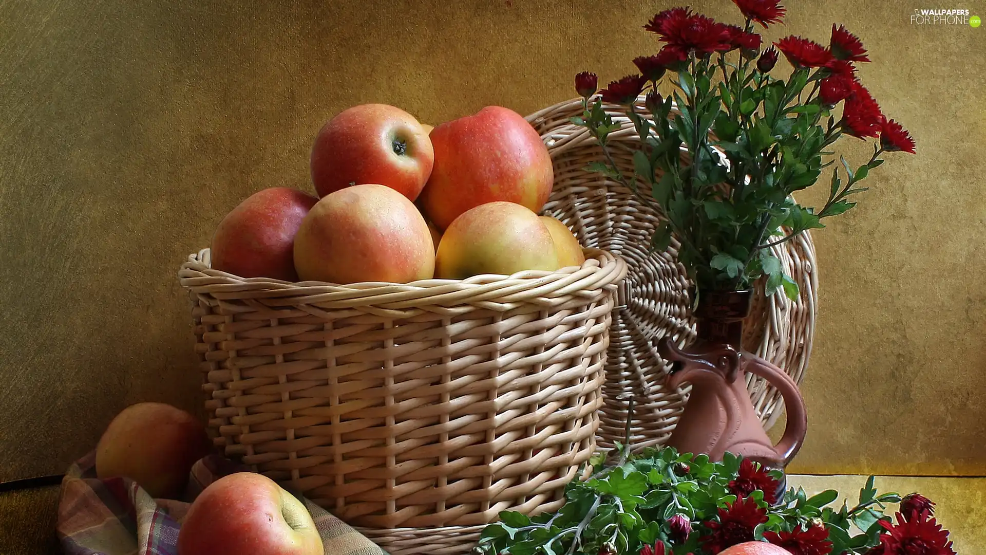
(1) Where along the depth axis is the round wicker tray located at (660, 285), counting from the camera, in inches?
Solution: 27.1
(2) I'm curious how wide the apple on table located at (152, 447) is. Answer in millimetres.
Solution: 72
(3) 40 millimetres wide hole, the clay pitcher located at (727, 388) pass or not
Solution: No.
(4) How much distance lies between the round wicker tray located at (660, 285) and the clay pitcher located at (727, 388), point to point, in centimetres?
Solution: 12.8
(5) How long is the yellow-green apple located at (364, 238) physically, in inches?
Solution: 2.8
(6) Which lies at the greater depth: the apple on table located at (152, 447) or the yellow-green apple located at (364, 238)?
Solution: apple on table
